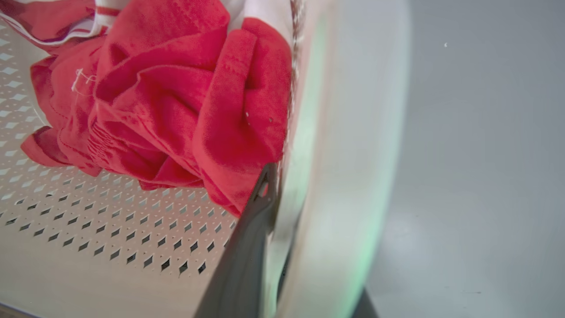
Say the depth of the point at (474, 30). It's roughly 0.232 m from the lens.
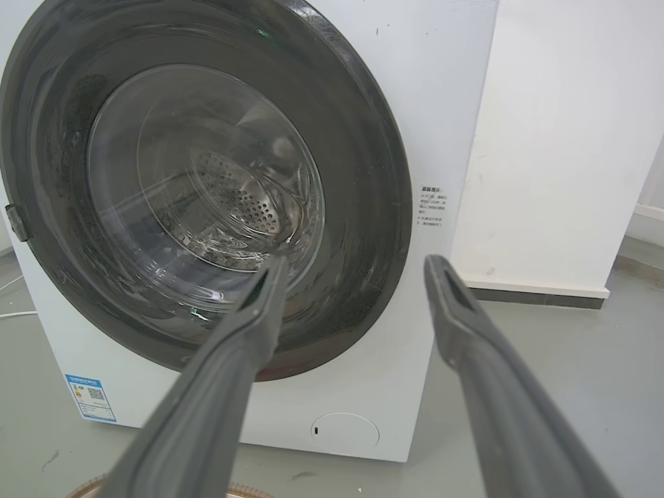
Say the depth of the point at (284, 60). It's roughly 0.321 m from the lens.
